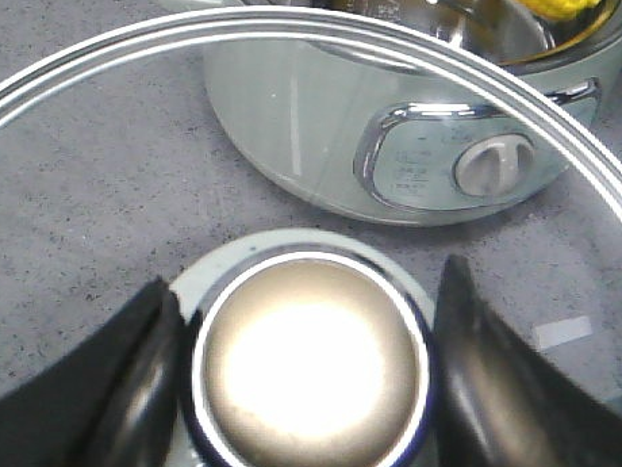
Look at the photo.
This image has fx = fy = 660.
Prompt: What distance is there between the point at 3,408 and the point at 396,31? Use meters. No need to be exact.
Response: About 0.15 m.

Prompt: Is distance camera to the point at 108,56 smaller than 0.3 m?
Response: Yes.

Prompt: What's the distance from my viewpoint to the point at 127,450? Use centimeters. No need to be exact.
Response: About 9 cm.

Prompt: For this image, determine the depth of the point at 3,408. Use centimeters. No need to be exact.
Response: About 8 cm.

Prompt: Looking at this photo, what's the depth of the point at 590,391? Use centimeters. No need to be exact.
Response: About 35 cm.

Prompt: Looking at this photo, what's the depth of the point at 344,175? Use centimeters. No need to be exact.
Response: About 33 cm.

